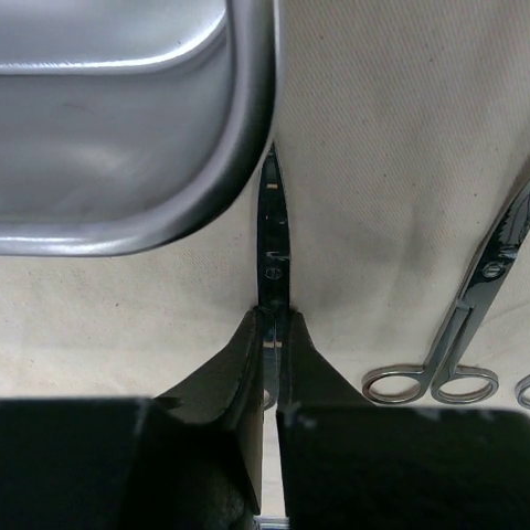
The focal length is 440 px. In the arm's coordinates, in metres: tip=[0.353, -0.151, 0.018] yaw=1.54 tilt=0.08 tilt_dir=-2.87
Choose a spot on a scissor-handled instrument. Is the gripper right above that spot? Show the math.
Scissor-handled instrument: pixel (497, 254)
Where the gripper would land: (280, 319)
Offset right in the picture: about 0.062 m
Offset up in the picture: about 0.037 m
Picture right, in the arm's axes = (cos(yaw), sin(yaw)) = (cos(1.54), sin(1.54)) = (0.031, 1.000)
Picture up, in the arm's axes = (-sin(yaw), cos(yaw)) = (-1.000, 0.031)
Move = offset right * picture right + offset up * picture up = 0.062 * (0.031, 1.000) + 0.037 * (-1.000, 0.031) = (-0.035, 0.063) m
New position = tip + move = (0.353, -0.151) + (-0.035, 0.063) = (0.318, -0.088) m
Length of the move = sqrt((-0.035)^2 + 0.063^2) = 0.072 m
Lined up (within 0.02 m)? 0.072 >= 0.02, so no
